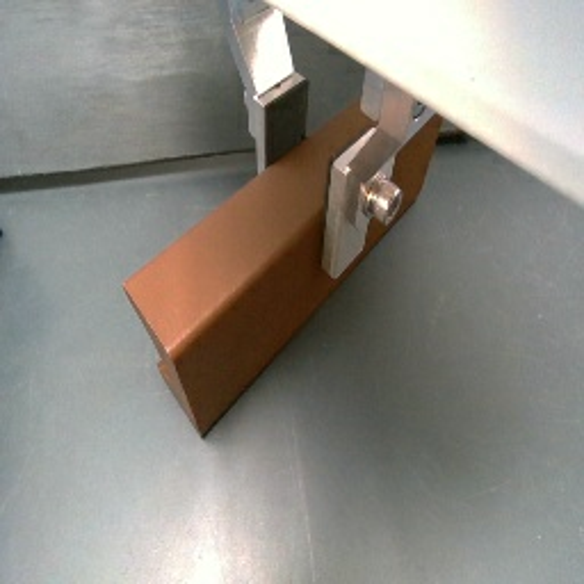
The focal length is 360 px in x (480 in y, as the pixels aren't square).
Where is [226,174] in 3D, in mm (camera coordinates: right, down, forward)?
(-35, -54, 214)

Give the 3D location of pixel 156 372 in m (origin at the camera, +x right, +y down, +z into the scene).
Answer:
(-0.055, 0.025, 0.151)

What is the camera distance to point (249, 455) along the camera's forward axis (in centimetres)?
13.4

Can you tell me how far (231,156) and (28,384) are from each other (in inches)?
5.37

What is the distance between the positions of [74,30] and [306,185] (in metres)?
0.154

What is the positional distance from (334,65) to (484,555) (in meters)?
0.192

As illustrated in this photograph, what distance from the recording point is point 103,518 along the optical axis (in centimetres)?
12.4

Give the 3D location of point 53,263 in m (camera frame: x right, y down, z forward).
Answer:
(-0.119, -0.012, 0.182)

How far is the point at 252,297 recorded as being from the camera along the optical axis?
5.13 inches

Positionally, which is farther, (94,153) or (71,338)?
(94,153)

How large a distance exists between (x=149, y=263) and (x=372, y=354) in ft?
0.309

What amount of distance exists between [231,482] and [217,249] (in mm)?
64

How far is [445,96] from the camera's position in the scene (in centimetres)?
6.5

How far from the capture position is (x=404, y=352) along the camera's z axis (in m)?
0.154

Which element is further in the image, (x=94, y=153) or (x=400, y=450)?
(x=94, y=153)

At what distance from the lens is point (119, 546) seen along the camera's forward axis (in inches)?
4.71

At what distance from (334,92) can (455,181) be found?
0.266 ft

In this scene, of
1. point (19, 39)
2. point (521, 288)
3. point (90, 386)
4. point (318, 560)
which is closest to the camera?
point (318, 560)

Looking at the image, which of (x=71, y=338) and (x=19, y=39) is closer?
(x=71, y=338)

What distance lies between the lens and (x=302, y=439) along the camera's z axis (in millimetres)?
137

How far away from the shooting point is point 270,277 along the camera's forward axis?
5.26 inches

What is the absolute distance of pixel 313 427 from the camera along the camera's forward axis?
0.455 feet

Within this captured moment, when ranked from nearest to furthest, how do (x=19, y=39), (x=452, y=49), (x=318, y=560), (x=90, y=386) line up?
(x=452, y=49) → (x=318, y=560) → (x=90, y=386) → (x=19, y=39)
